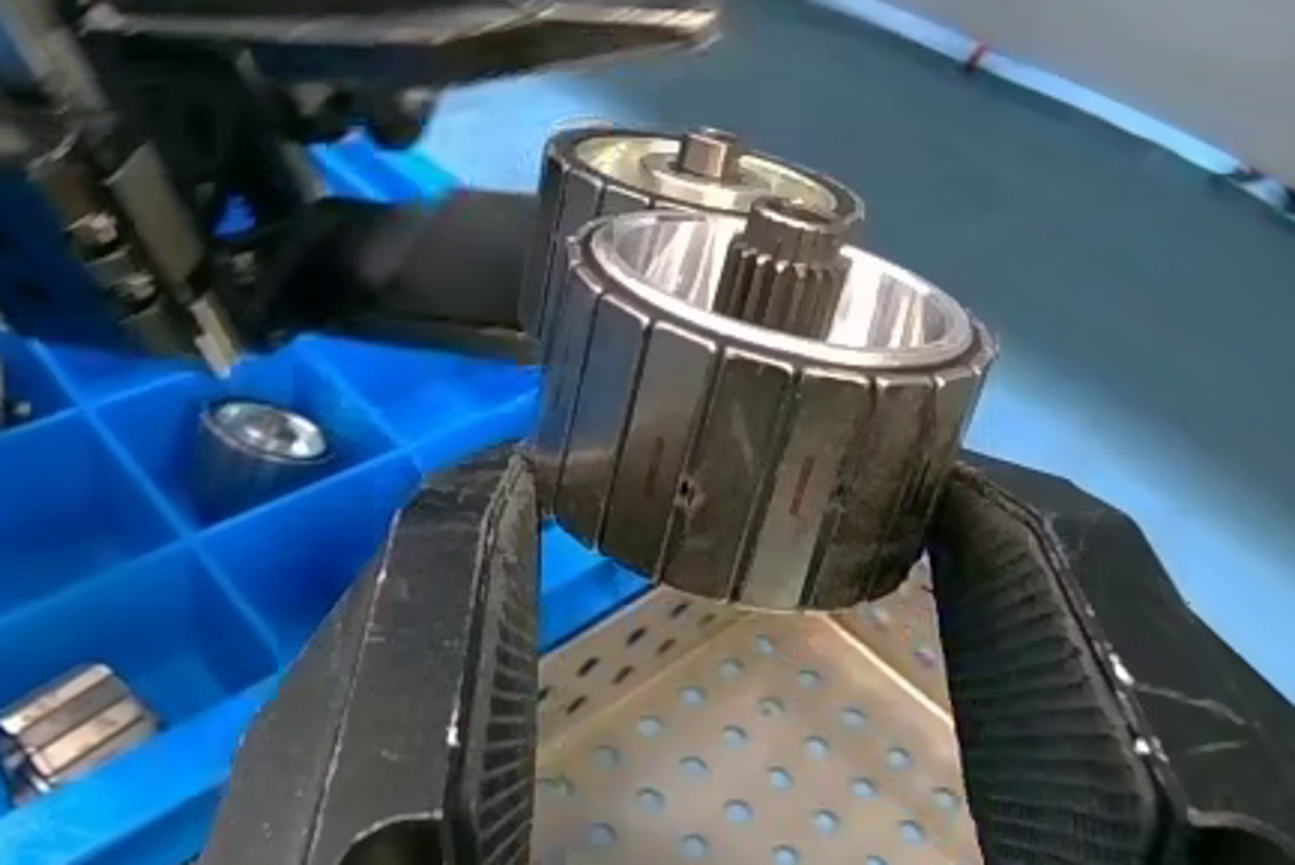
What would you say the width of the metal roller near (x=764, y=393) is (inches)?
around 1.2 inches
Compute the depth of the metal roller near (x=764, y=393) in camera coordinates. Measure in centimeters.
around 8.1 centimeters
